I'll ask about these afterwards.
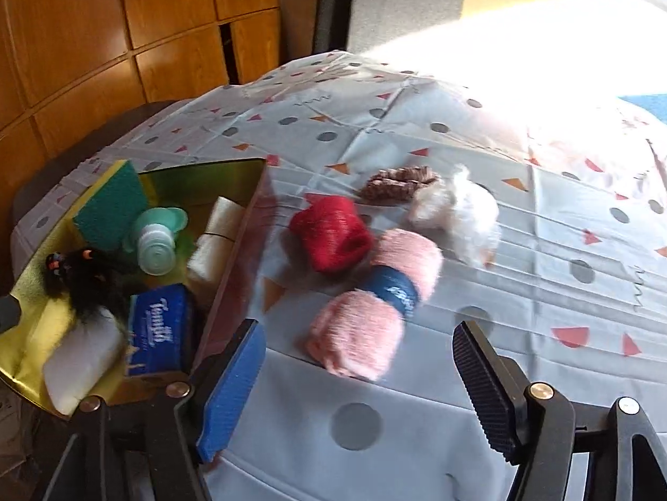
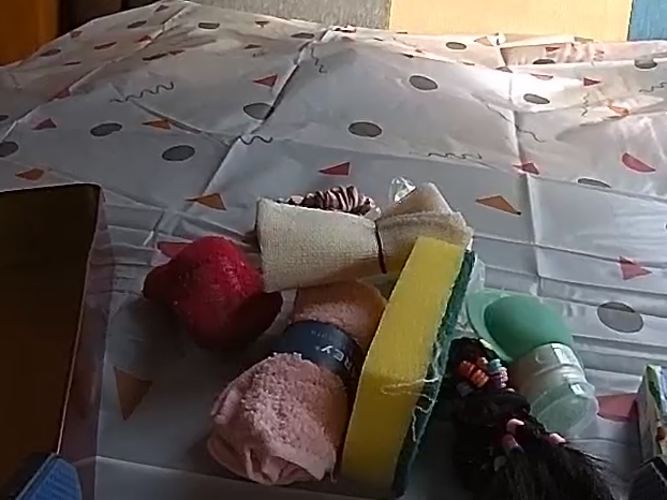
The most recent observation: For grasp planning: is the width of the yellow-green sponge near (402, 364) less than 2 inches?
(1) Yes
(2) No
(1) Yes
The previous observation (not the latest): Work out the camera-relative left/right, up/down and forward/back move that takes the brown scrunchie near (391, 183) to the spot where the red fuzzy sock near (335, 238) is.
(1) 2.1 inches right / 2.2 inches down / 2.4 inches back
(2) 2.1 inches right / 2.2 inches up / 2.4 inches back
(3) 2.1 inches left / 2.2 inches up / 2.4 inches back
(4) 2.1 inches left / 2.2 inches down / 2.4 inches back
(4) 2.1 inches left / 2.2 inches down / 2.4 inches back
